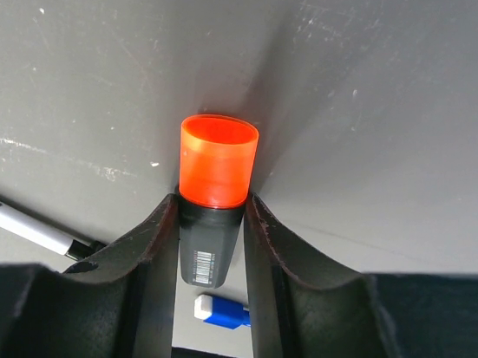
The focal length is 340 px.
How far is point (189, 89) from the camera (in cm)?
11.5
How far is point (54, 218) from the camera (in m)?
0.165
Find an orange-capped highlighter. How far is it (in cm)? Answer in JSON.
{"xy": [219, 143], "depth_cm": 11.1}
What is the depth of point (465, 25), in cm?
9.8
